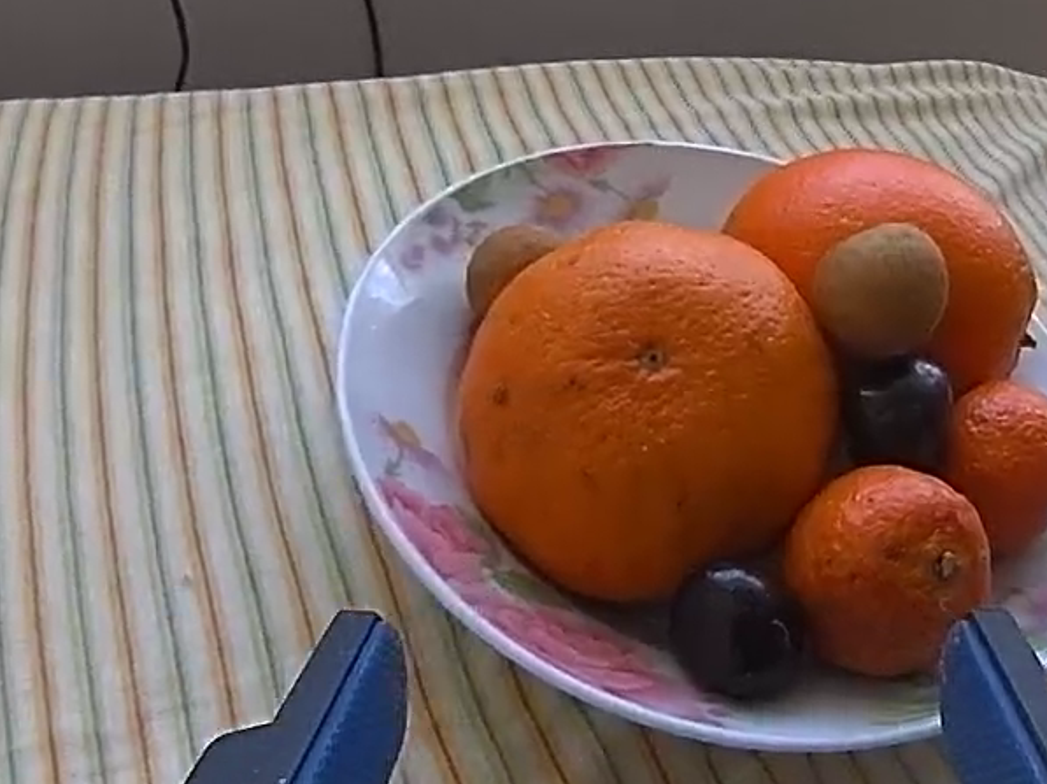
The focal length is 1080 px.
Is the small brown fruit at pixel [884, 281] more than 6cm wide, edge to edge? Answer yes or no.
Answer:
no
